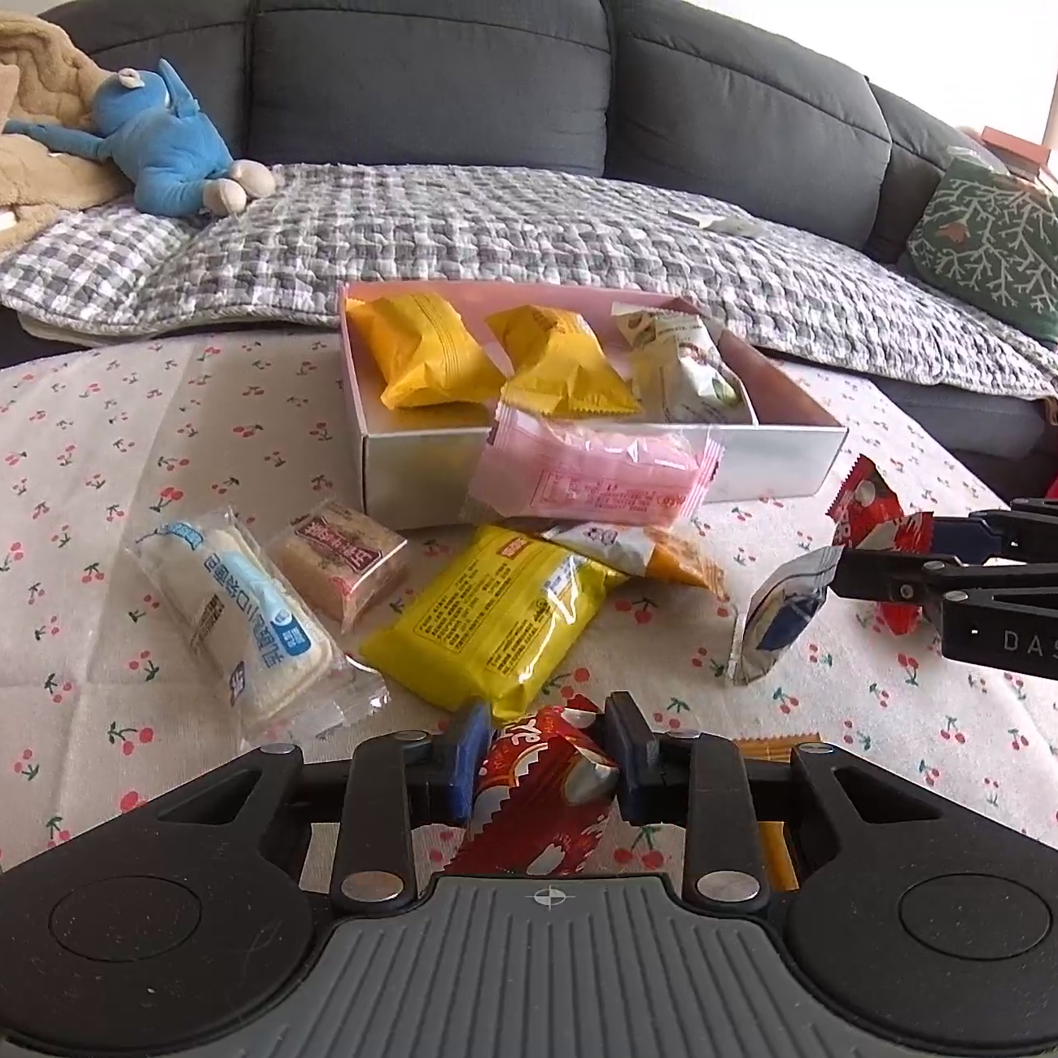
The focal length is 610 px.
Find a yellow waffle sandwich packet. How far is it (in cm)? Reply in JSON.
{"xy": [503, 615], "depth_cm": 19.7}
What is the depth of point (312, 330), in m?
0.39
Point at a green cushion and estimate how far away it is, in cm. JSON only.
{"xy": [991, 240], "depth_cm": 80.4}
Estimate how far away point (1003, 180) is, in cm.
79.2
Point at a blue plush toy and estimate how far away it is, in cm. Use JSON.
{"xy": [182, 170], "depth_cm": 48.8}
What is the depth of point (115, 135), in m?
0.46
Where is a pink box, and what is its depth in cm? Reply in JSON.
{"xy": [417, 456], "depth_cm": 22.6}
